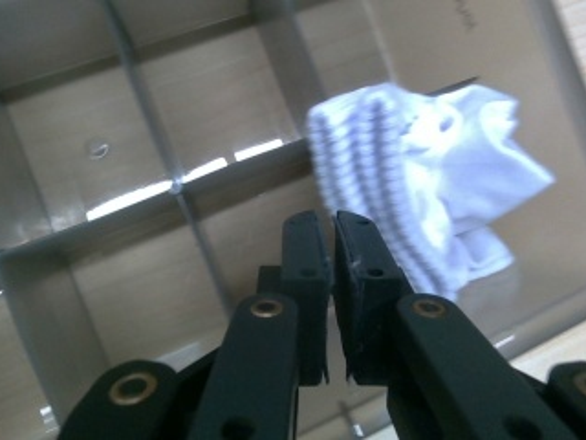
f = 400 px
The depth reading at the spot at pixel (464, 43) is 150 mm.
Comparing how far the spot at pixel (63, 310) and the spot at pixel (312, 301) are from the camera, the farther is the spot at pixel (63, 310).
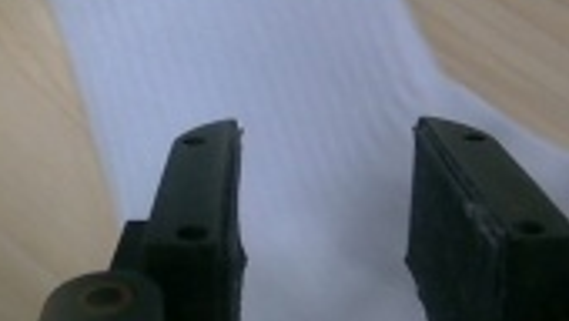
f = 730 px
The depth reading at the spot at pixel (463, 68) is 156 mm.
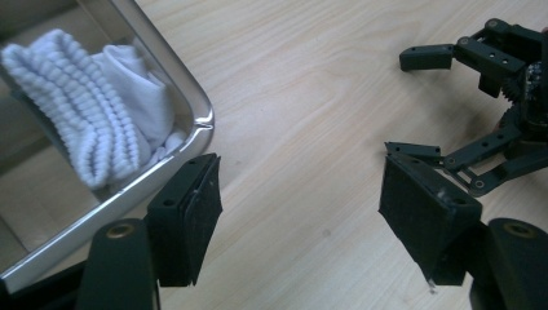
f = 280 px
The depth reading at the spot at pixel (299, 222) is 209 mm.
